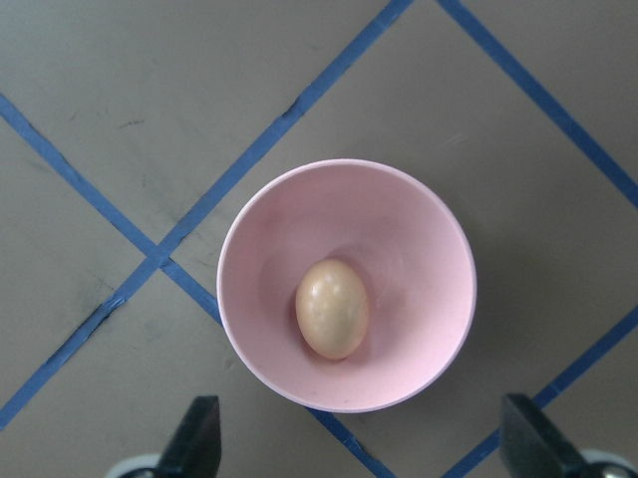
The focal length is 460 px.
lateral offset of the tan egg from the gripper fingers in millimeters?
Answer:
7 millimetres to the left
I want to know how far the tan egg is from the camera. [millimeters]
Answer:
approx. 259 millimetres
